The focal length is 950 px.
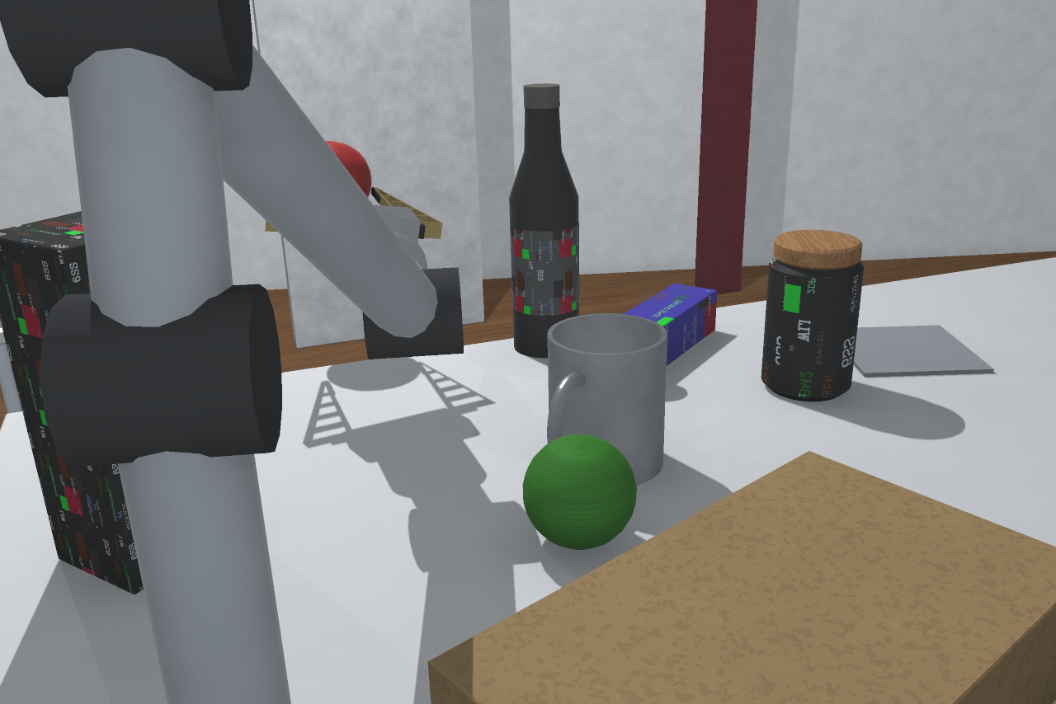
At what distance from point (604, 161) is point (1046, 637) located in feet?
9.716

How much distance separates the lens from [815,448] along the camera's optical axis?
670 mm

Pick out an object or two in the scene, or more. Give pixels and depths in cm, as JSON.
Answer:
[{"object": "tile", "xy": [913, 353], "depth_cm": 82.1}, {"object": "mug", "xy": [610, 385], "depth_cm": 59.8}]

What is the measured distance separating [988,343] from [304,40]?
6.859 feet

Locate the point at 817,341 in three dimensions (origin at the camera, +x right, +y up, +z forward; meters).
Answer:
(0.218, 0.008, 0.718)

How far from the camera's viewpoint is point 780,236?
2.417 ft

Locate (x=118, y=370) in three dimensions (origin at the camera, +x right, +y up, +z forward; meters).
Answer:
(-0.120, -0.005, 0.278)

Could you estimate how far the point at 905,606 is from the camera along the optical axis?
39.6cm

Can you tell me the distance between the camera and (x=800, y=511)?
1.532 feet

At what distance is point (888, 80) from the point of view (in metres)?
3.235

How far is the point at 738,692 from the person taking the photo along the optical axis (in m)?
0.351

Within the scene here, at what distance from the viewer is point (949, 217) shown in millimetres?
3433

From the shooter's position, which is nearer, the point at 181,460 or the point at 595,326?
the point at 181,460

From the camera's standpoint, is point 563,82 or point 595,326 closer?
point 595,326

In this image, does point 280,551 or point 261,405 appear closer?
point 261,405

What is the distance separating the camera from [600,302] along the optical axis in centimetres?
309.6

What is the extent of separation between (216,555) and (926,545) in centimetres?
31.3

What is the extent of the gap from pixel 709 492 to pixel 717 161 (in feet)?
8.214
